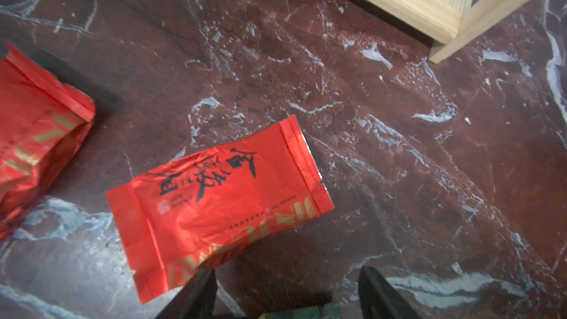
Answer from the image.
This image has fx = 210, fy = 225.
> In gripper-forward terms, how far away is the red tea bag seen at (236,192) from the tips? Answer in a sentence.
In the gripper's forward direction, the gap from the tips to the red tea bag seen at (236,192) measures 2.4 centimetres.
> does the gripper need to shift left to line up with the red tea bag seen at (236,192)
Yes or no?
yes
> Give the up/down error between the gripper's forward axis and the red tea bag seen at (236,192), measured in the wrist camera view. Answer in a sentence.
The TCP, moving up or down in the tool frame to center on the red tea bag seen at (236,192), needs to go 2.7 centimetres up.
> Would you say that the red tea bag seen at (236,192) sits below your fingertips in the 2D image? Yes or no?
No.
